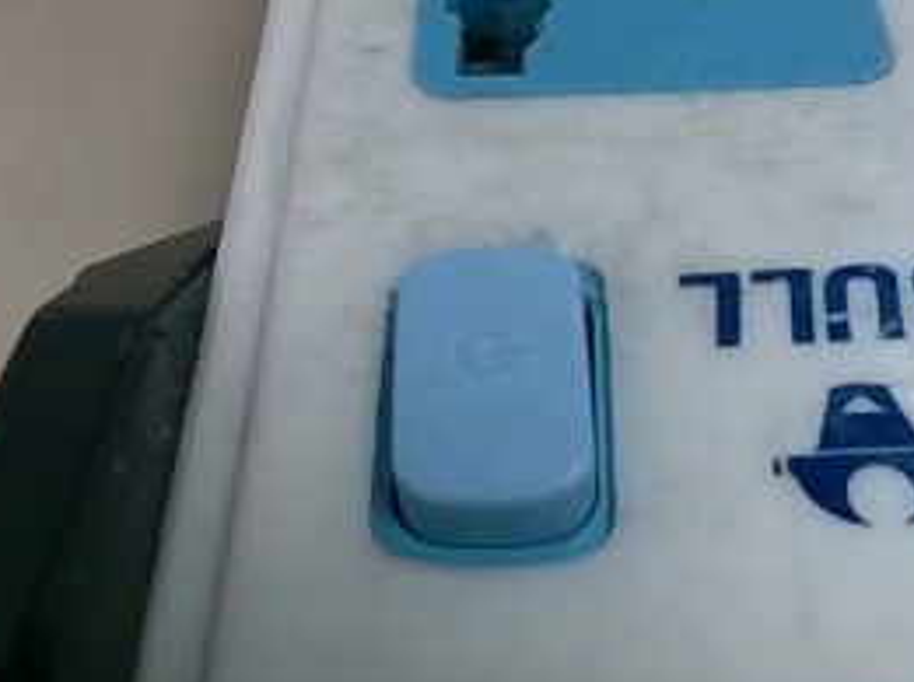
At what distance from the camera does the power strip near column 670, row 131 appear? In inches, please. About 3.5 in.
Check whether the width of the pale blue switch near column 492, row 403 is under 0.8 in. Yes.
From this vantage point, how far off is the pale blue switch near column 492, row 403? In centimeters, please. About 7.1 cm.
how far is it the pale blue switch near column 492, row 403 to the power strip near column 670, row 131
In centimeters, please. About 2.5 cm.
